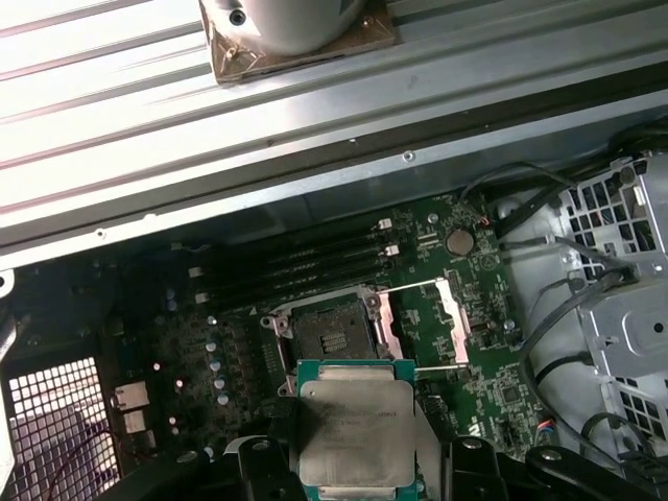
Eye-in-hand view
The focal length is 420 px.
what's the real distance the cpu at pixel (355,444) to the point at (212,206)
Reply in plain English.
I get 11.2 cm.
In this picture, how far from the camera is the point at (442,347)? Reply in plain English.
Estimated at 31.9 cm.
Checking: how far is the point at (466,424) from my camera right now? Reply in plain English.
Maybe 31.4 cm.
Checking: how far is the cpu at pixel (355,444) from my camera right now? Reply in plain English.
That's 15.5 cm.
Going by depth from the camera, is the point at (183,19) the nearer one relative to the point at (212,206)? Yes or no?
No.
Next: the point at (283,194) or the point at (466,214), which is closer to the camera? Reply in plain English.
The point at (283,194) is closest.
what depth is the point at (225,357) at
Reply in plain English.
Depth: 32.1 cm.
